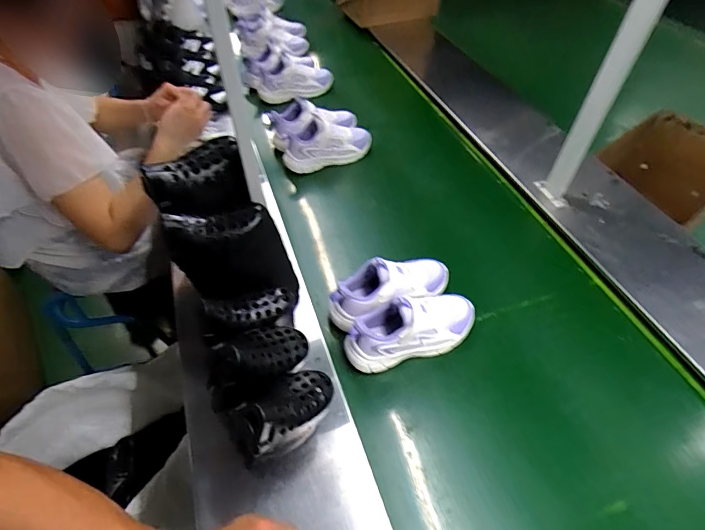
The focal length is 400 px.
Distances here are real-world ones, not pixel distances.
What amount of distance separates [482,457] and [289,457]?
0.291 meters

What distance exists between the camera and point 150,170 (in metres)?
0.556

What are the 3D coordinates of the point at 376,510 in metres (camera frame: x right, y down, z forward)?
(0.034, 0.348, 0.572)

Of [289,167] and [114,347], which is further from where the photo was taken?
[114,347]

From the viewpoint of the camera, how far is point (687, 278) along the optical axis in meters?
0.793

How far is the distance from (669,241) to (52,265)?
1.346 meters

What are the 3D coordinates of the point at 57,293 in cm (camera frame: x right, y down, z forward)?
(-81.3, 7.9, 111.0)

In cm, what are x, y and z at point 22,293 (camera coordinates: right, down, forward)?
(-120.1, 10.4, 146.5)

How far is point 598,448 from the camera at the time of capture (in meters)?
0.615

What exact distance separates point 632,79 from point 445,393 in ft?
7.284

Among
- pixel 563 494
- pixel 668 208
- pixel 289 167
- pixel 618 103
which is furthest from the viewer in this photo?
pixel 618 103

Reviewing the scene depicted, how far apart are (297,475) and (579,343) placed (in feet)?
1.747

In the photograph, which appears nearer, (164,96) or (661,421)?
(661,421)

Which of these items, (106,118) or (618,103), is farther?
(618,103)

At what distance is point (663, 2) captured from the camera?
0.617 metres

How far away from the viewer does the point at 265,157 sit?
1.284 meters

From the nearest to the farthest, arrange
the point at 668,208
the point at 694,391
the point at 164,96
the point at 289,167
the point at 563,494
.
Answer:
the point at 563,494 < the point at 694,391 < the point at 164,96 < the point at 289,167 < the point at 668,208

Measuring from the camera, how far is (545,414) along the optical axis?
65.7 cm

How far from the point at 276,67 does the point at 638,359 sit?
3.832 feet

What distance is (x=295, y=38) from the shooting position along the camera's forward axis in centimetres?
149.5

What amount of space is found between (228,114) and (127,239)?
0.553 m

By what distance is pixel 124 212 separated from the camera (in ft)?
2.460

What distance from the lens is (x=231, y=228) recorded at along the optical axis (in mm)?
568
